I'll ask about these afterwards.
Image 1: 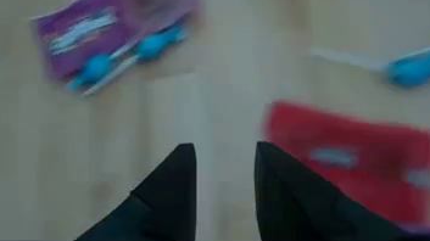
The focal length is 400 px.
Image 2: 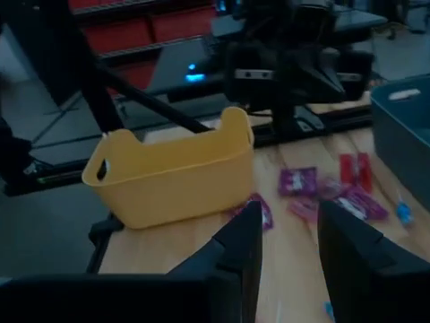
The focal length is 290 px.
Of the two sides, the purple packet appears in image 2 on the right.
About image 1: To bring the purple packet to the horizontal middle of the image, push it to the right.
